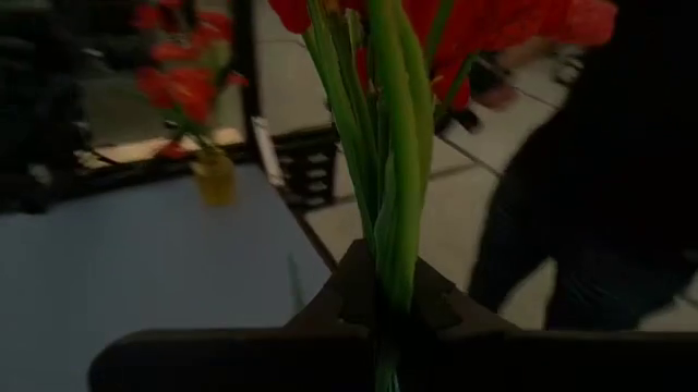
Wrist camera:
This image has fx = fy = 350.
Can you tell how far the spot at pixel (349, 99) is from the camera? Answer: 89mm
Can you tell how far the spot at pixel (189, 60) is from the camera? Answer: 514mm
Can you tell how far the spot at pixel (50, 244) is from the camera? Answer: 583mm
